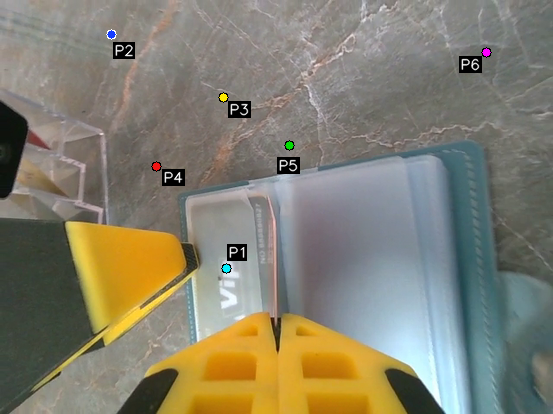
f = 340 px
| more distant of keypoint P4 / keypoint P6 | Keypoint P4. |
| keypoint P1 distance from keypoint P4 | 94 mm. |
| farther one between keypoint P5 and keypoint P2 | Keypoint P2. |
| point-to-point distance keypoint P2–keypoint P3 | 138 mm. |
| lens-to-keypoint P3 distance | 178 mm. |
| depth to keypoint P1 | 171 mm. |
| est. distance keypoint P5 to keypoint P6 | 80 mm. |
